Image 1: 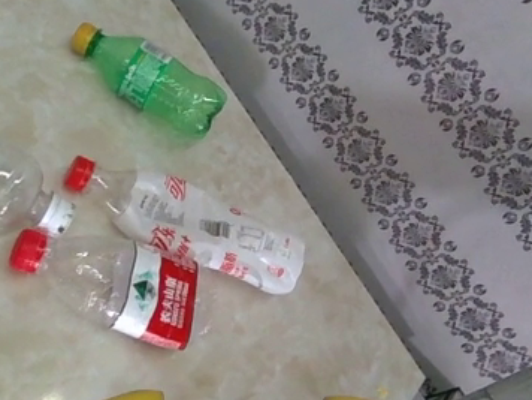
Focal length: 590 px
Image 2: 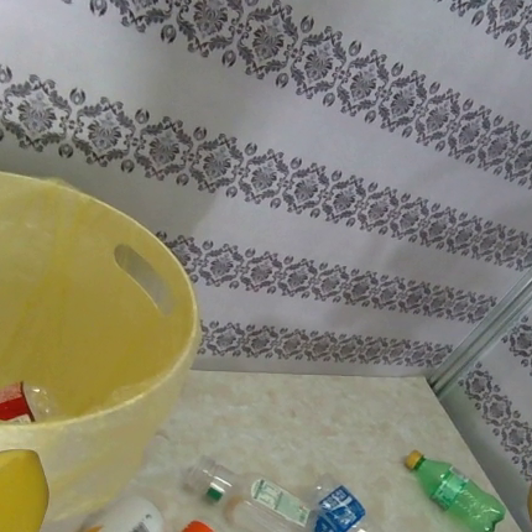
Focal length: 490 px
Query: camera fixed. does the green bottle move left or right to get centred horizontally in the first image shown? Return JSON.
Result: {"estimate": "right"}
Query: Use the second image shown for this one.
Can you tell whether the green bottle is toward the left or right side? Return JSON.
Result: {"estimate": "right"}
